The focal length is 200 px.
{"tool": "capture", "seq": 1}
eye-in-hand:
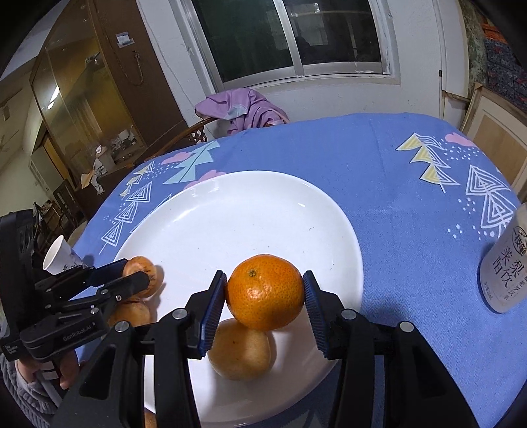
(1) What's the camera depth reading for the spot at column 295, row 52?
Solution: 0.840 metres
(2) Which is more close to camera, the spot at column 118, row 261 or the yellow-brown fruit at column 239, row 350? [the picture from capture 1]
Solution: the yellow-brown fruit at column 239, row 350
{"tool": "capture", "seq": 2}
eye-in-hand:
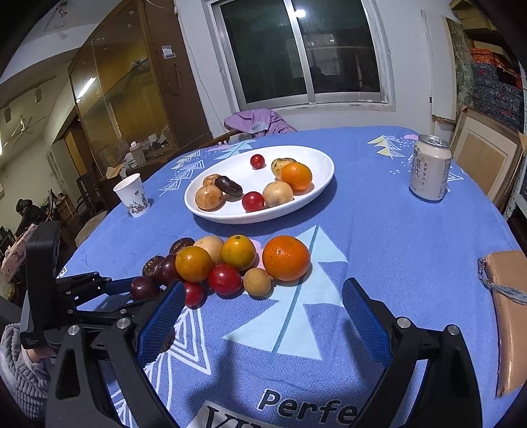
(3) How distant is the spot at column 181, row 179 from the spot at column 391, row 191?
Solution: 0.487 metres
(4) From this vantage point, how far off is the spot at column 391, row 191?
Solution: 0.271 metres
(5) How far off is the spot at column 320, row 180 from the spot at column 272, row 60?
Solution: 1.385 metres
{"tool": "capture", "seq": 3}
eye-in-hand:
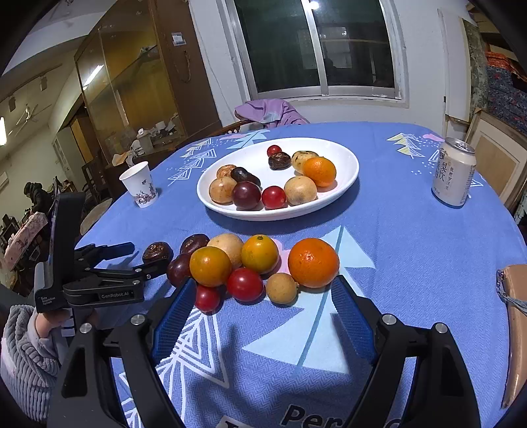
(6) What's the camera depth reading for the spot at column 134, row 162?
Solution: 1.214 metres
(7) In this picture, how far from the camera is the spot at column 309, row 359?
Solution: 0.129 metres
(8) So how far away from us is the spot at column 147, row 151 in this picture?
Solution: 1.181 metres
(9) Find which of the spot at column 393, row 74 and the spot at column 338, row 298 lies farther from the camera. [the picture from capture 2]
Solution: the spot at column 393, row 74
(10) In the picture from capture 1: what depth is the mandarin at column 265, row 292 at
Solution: 0.106 metres
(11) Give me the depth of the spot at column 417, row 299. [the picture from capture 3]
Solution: 0.137 metres
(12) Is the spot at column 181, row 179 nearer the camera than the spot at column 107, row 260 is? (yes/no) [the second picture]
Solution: no
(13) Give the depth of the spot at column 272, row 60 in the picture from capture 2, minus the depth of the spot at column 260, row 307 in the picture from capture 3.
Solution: 0.940 metres
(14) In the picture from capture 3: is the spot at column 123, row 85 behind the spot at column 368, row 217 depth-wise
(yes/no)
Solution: yes
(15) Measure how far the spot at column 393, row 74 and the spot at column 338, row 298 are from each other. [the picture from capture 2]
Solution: 1.431 metres
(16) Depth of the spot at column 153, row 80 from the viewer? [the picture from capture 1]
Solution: 0.861 metres
